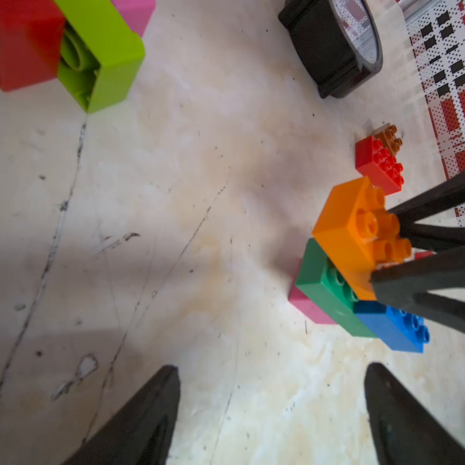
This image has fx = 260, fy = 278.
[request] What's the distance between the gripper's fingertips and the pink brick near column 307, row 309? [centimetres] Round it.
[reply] 8
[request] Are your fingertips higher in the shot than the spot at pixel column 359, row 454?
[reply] yes
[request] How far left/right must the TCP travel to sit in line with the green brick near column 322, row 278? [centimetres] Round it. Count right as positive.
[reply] 3
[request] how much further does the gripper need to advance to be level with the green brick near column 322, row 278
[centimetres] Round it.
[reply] 5
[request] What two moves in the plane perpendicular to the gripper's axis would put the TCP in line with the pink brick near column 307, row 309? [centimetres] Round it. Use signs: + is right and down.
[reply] [2, 3]
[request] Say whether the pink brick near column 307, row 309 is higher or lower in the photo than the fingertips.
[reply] higher
